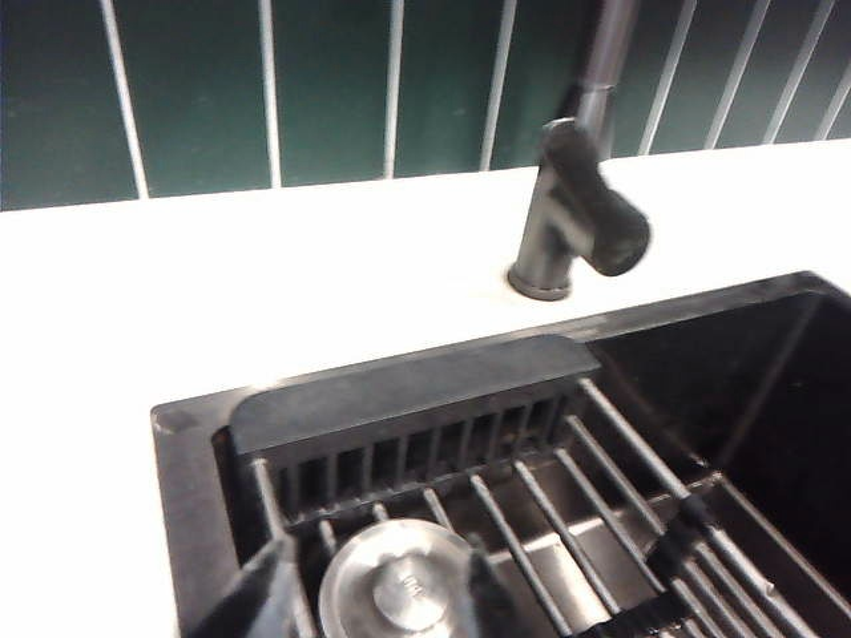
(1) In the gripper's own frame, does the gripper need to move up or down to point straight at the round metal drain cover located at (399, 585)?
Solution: Move down.
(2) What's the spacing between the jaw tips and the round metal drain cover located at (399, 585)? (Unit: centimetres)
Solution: About 21.5cm straight-line.
